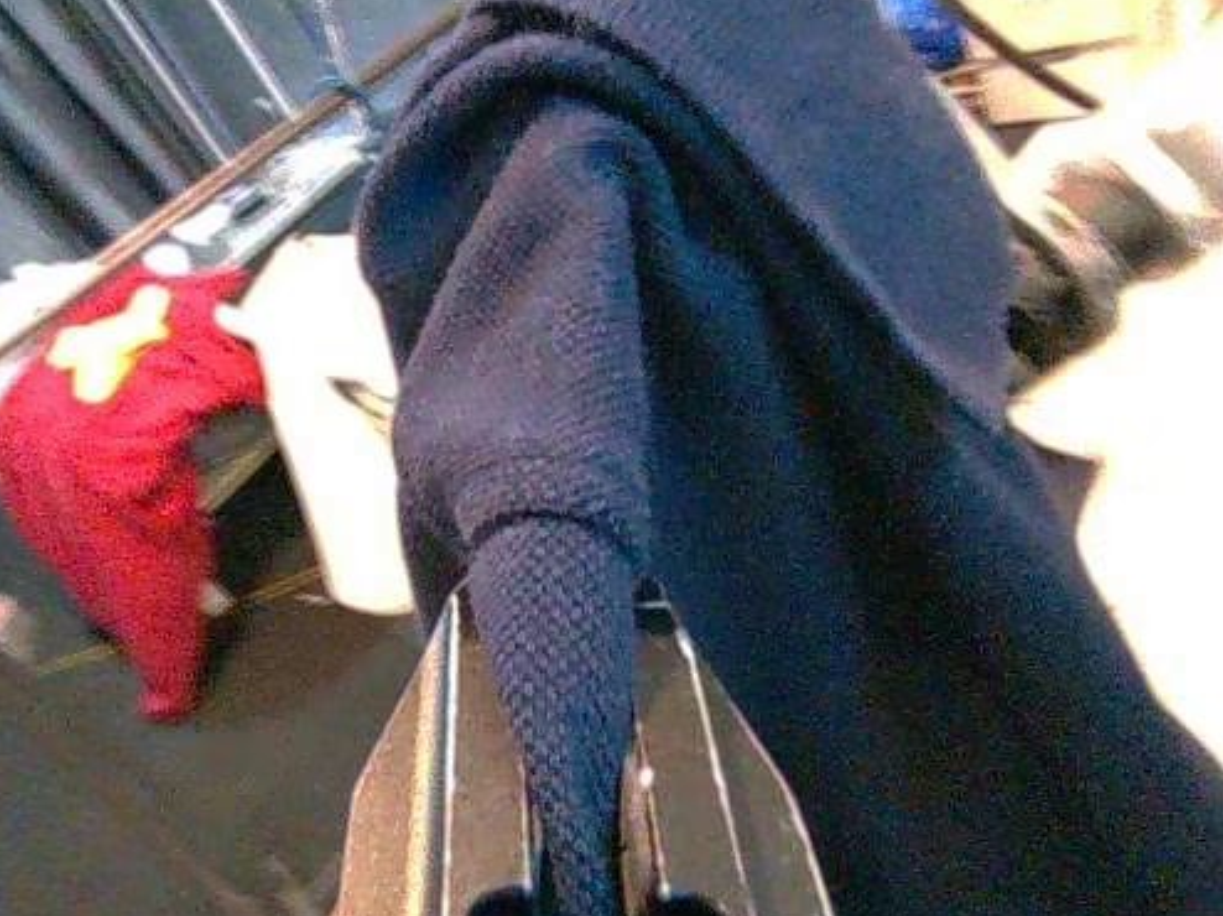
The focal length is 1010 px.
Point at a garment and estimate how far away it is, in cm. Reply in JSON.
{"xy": [684, 238], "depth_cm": 11.0}
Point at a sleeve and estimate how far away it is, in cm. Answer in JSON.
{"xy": [526, 399], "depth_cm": 8.5}
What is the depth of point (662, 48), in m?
0.097
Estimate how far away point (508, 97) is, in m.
0.102
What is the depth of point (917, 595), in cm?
11.4
